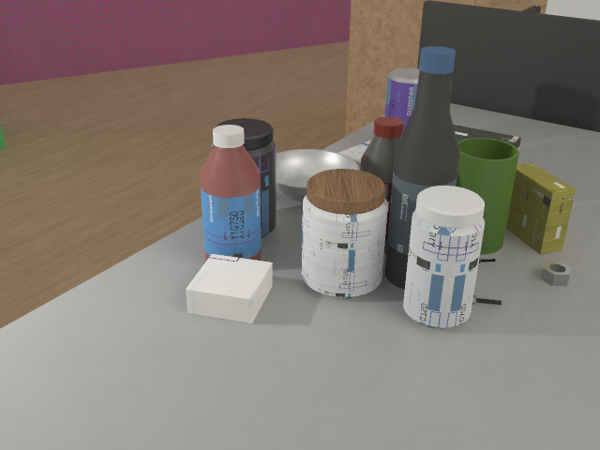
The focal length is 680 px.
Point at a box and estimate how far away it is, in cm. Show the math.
Location: (230, 288)
Endpoints: (191, 282), (267, 293)
Size in the image = √((267 - 191)² + (293 - 282)²) = 77 px
Physical size ≈ 7.3 cm
Depth = focal length · physical size / size in the image = 680 · 7.3 / 77 = 64.5 cm
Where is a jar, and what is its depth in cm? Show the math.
Location: (343, 232)
Endpoints: (342, 298), (346, 169)
Size in the image = √((346 - 342)² + (298 - 169)²) = 129 px
Physical size ≈ 12.6 cm
Depth = focal length · physical size / size in the image = 680 · 12.6 / 129 = 66.4 cm
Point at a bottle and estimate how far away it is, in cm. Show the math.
Location: (231, 198)
Endpoints: (229, 125), (231, 256)
Size in the image = √((231 - 229)² + (256 - 125)²) = 131 px
Physical size ≈ 13.2 cm
Depth = focal length · physical size / size in the image = 680 · 13.2 / 131 = 68.5 cm
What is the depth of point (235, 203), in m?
0.66
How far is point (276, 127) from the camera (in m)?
3.30
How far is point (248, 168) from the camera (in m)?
0.66
